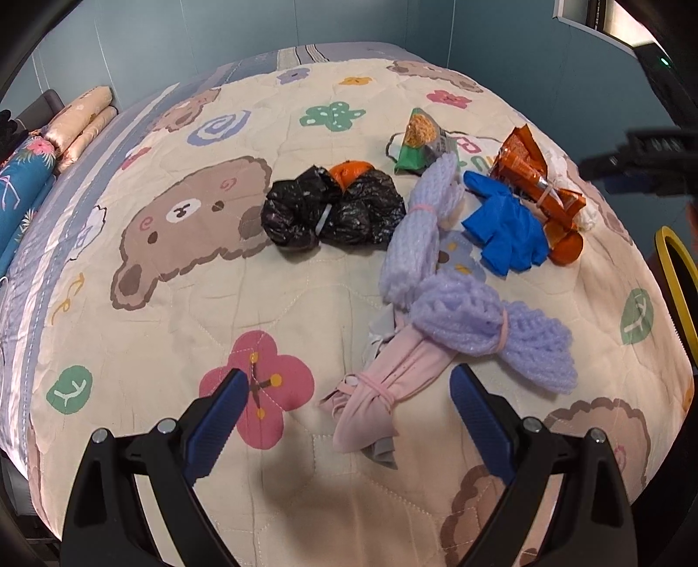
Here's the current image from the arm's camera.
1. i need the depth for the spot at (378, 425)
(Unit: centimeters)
Roughly 12.9cm.
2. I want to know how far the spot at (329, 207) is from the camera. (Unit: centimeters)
It's roughly 21.4cm from the lens.
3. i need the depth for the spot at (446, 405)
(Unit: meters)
It's 0.156m away.
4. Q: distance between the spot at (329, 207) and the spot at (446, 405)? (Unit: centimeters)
Roughly 17.5cm in a straight line.
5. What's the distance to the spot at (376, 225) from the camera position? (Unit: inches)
The depth is 8.8in.
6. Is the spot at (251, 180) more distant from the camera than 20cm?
yes
